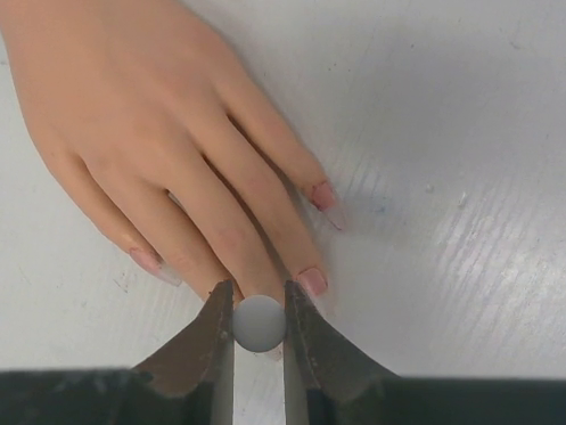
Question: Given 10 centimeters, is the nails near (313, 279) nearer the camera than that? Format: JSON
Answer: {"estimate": false}

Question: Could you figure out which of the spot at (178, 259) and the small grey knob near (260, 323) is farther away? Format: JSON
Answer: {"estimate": "spot at (178, 259)"}

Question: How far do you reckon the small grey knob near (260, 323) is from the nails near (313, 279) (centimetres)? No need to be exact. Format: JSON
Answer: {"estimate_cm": 6}

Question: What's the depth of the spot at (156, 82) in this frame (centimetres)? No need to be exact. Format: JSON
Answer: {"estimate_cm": 15}

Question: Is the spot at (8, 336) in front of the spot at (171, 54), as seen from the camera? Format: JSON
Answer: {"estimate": false}

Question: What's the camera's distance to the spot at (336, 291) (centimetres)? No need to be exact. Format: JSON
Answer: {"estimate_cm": 17}

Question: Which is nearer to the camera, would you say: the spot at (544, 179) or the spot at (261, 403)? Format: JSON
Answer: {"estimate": "spot at (544, 179)"}

